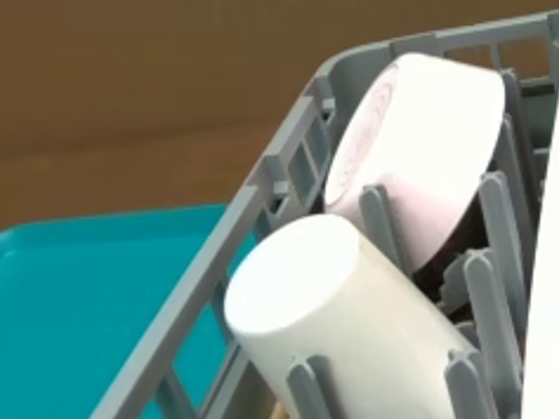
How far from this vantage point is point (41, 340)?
0.492 metres

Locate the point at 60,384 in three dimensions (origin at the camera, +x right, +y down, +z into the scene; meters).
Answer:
(-0.122, 0.097, 0.444)

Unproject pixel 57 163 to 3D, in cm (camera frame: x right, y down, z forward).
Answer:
(-22.2, -4.8, 77.9)

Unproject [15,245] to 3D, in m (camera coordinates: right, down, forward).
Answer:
(-0.203, 0.027, 0.606)

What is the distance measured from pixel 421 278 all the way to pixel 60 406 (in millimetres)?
210

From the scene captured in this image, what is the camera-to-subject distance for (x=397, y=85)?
368 millimetres

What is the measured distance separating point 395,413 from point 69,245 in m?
0.375

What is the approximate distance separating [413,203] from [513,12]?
0.296 m

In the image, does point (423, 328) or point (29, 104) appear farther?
point (29, 104)

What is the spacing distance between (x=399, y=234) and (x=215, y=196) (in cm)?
27.0

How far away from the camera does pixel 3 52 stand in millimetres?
771

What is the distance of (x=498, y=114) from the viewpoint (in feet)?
1.133

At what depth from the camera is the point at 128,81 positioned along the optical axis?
0.733 m

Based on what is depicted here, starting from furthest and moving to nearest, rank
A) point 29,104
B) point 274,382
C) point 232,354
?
1. point 29,104
2. point 232,354
3. point 274,382

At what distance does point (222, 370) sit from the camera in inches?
12.15

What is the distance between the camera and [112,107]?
760 millimetres

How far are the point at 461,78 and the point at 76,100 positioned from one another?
19.73 inches

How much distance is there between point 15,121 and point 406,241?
0.591 meters

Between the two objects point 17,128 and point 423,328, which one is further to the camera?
point 17,128

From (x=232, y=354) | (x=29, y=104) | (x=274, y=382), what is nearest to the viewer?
(x=274, y=382)

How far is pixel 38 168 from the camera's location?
0.782 metres

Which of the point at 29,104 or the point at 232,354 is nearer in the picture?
the point at 232,354

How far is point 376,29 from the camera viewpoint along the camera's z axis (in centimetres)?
61.6
